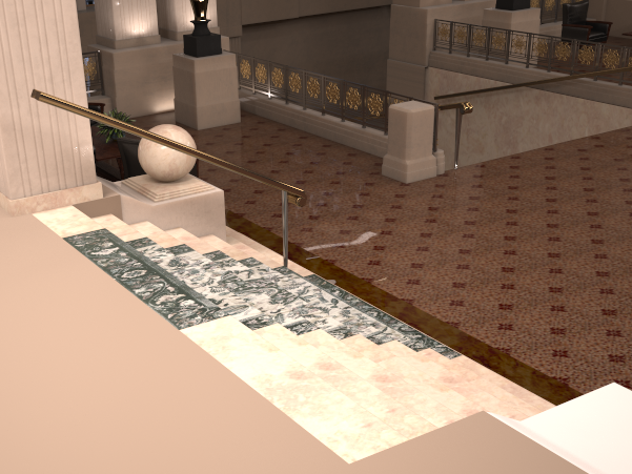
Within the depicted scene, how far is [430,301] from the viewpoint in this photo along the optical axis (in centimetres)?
771

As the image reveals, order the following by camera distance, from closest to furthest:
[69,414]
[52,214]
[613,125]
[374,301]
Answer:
[69,414], [52,214], [374,301], [613,125]

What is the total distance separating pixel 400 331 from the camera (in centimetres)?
652

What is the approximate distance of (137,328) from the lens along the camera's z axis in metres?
5.09

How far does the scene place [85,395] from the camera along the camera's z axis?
14.4 feet

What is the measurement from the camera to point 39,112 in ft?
22.4

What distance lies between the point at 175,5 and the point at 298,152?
380 centimetres

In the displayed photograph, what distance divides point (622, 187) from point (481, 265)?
2801mm

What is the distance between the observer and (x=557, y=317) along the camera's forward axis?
739cm

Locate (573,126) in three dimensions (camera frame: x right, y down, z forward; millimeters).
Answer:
(3852, -1628, 14593)

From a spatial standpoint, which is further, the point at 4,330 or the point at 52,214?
the point at 52,214

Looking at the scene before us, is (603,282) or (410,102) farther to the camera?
(410,102)

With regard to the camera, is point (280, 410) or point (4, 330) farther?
point (4, 330)

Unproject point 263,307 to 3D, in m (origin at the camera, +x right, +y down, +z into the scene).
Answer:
(-0.34, 0.45, 5.96)

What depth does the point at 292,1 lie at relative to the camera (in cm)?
2284

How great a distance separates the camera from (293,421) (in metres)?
4.17

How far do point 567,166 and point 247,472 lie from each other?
324 inches

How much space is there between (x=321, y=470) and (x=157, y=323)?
1.69 metres

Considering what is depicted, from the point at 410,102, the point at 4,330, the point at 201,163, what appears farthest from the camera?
the point at 201,163

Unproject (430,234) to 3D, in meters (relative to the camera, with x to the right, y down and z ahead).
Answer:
(1.10, -0.01, 9.15)

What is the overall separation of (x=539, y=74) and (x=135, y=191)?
8913 mm

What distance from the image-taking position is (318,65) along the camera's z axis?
2460 centimetres

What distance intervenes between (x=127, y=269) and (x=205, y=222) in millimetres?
2051
